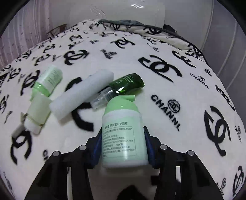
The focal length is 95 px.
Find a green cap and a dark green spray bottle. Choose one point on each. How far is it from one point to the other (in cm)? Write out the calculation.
Green cap: at (121, 104), depth ≈ 10.3 cm
Dark green spray bottle: at (123, 87), depth ≈ 13.6 cm
Gap across the image ≈ 2.6 cm
Depth gap = 13.6 - 10.3 = 3.3 cm
Straight-line distance = √(gap across the image² + depth gap²) = √(2.6² + 3.3²) = 4.2 cm
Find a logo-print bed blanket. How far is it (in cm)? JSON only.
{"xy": [192, 95], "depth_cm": 16.2}
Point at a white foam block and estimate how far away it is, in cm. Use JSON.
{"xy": [81, 94], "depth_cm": 13.2}
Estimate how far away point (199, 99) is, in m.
0.157
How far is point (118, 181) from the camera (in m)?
0.082
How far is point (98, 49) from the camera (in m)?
0.262
